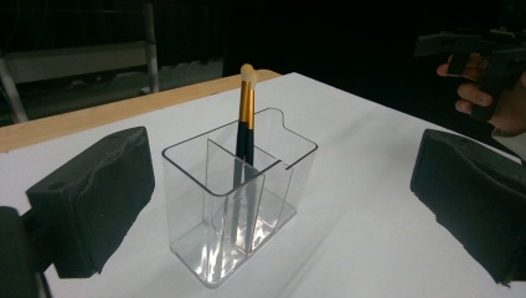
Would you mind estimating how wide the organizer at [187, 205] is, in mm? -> Best guess: 145mm.
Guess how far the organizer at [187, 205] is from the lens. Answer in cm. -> Roughly 17.8cm.
